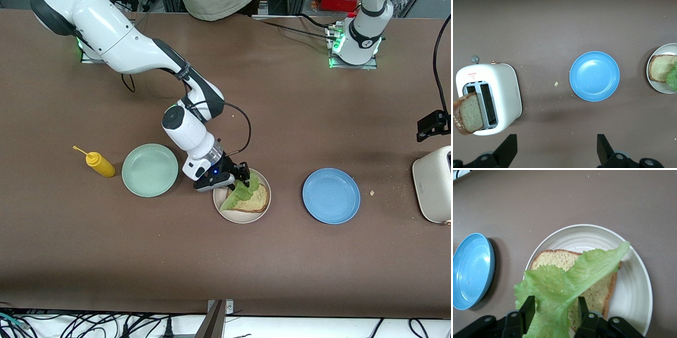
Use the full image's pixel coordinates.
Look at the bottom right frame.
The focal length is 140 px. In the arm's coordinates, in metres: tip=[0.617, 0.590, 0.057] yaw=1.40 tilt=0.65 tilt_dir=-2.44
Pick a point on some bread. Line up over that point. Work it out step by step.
Bread: pixel (554, 261)
Spot straight below the gripper: (556, 303)
Gap right in the image ≈ -0.026 m
Gap up in the image ≈ 0.063 m
Image right, in the arm's axes = (cos(yaw), sin(yaw)) = (cos(1.40), sin(1.40)) = (0.170, 0.985)
Image up, in the arm's axes = (-sin(yaw), cos(yaw)) = (-0.985, 0.170)
Move = gap right × image right + gap up × image up = -0.026 × (0.170, 0.985) + 0.063 × (-0.985, 0.170) = (-0.066, -0.015) m
Target = tip + move = (0.617, 0.590) + (-0.066, -0.015) = (0.551, 0.575) m
Distance to move = √((-0.066)² + (-0.015)²) = 0.068 m
Lined up before the move (within 0.02 m)? 0.068 ≥ 0.02, so no
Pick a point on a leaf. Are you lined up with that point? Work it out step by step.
Leaf: pixel (568, 278)
Spot straight below the gripper: (556, 303)
Gap right in the image ≈ 0.022 m
Gap up in the image ≈ 0.028 m
Image right, in the arm's axes = (cos(yaw), sin(yaw)) = (cos(1.40), sin(1.40)) = (0.170, 0.985)
Image up, in the arm's axes = (-sin(yaw), cos(yaw)) = (-0.985, 0.170)
Move = gap right × image right + gap up × image up = 0.022 × (0.170, 0.985) + 0.028 × (-0.985, 0.170) = (-0.024, 0.026) m
Target = tip + move = (0.617, 0.590) + (-0.024, 0.026) = (0.593, 0.616) m
Distance to move = √((-0.024)² + 0.026²) = 0.035 m
Lined up (within 0.02 m)? 0.035 ≥ 0.02, so no
